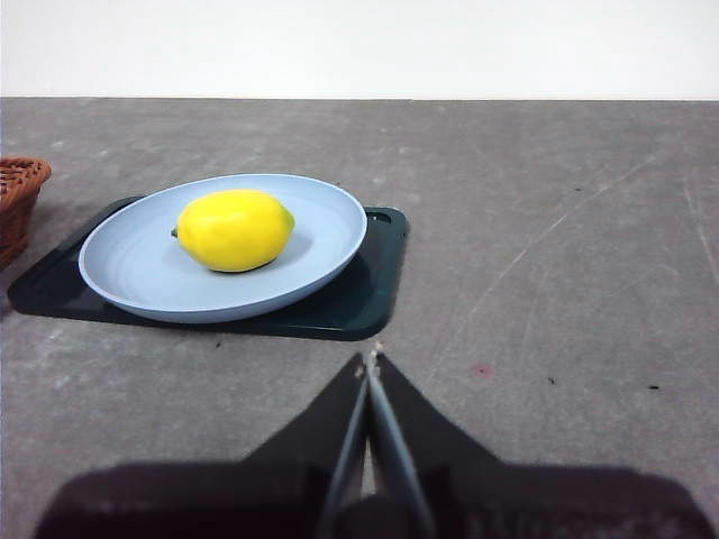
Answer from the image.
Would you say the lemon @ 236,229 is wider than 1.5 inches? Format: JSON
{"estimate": true}
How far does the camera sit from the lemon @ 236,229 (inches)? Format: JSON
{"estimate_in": 13.0}
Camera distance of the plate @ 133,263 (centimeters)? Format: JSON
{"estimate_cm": 36.9}
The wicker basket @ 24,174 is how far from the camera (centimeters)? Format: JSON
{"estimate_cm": 38.2}
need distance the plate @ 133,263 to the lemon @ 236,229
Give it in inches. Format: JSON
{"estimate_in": 3.8}
